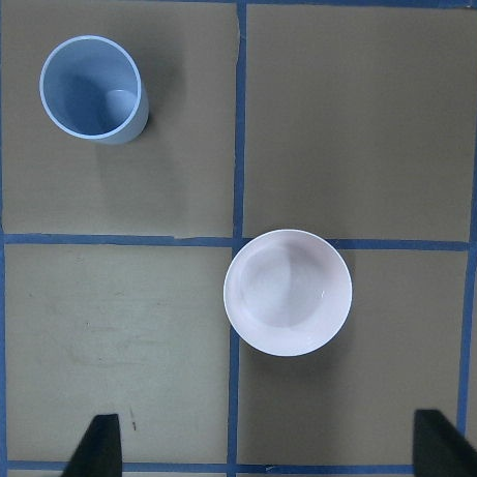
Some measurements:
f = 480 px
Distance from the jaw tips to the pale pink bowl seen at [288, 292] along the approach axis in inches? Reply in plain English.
The remaining forward travel before the fingers are even with the pale pink bowl seen at [288, 292] is 13.2 inches.
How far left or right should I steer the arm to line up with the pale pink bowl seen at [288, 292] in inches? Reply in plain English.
Compared with the fingertips, the pale pink bowl seen at [288, 292] sits off to the side by 1.9 inches right.
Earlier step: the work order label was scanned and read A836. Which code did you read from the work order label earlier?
A836
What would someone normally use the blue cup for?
Holding drinks
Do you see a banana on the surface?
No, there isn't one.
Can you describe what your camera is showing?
A blue cup and a pale pink bowl sit on a grey-brown surface divided into sections by blue lines, with dark gripper tips at the bottom corners.
